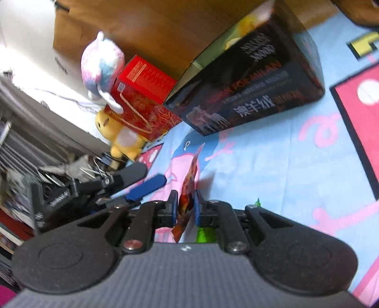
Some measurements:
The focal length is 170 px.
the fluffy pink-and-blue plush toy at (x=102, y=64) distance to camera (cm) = 35.3
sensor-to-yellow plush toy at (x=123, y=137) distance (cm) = 58.4
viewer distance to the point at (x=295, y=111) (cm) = 13.5
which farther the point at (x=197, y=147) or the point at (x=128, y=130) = point at (x=128, y=130)
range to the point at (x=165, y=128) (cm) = 50.0
